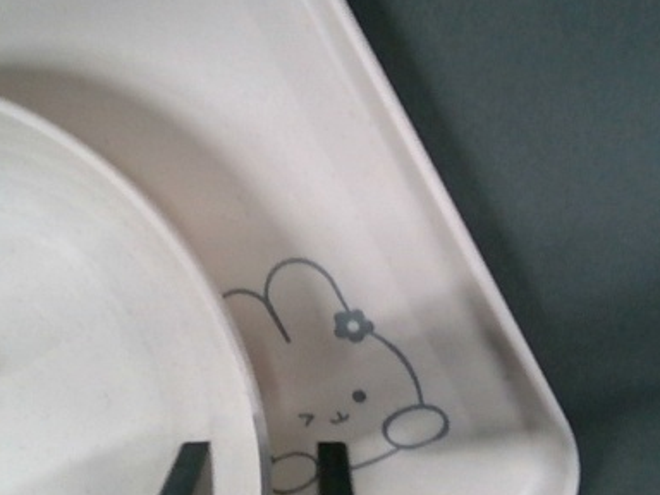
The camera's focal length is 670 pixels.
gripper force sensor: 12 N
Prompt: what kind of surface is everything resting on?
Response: a plain dark surface

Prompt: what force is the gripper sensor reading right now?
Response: the gripper force sensor reads 12 N.

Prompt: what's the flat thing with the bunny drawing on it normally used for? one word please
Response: serving

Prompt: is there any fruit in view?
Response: no, there's no fruit in view.

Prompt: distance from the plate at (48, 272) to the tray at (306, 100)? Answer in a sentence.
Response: That's roughly 0.093 meters.

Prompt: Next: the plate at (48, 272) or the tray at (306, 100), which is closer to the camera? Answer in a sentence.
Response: The tray is closer to the camera.

